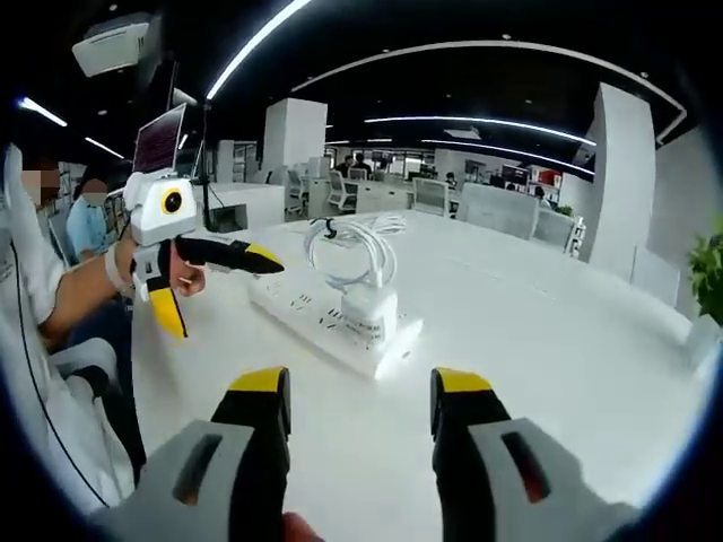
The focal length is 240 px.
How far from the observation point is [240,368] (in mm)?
184

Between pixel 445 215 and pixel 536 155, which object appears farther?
pixel 536 155

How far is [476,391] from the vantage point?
3.06 inches

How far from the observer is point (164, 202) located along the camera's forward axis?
177mm

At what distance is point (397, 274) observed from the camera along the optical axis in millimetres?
406

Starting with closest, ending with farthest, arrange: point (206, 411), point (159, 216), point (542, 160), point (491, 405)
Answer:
point (491, 405) < point (206, 411) < point (159, 216) < point (542, 160)

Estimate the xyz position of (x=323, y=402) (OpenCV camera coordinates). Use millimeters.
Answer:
(-29, 105, 165)

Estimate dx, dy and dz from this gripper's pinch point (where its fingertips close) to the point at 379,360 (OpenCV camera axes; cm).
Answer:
(0.5, 2.3, 6.7)

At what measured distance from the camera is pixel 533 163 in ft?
12.492

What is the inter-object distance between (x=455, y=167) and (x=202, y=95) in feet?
17.805

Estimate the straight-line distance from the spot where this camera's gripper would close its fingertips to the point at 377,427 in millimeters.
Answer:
64

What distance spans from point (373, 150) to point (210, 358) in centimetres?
540.0

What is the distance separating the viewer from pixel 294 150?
4.334 m

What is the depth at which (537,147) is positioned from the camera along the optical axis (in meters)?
3.601

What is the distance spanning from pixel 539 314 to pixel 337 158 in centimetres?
544.6

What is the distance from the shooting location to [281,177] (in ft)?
14.469

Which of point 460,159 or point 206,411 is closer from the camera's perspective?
point 206,411

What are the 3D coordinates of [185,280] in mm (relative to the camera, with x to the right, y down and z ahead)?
(-199, 13, 219)

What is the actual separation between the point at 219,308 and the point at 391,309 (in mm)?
219

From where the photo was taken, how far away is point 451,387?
8.3 centimetres

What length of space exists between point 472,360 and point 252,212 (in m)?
2.163

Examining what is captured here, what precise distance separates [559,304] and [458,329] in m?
0.262

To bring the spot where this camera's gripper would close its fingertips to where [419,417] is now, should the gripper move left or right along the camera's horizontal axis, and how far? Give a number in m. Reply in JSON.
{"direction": "right", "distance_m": 0.035}

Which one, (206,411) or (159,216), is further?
(159,216)

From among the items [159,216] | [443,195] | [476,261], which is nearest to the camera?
[159,216]

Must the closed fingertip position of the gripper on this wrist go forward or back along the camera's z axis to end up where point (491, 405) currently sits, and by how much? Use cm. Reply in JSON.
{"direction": "back", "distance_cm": 6.1}

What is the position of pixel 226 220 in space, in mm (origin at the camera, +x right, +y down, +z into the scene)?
(-1313, -476, 2042)
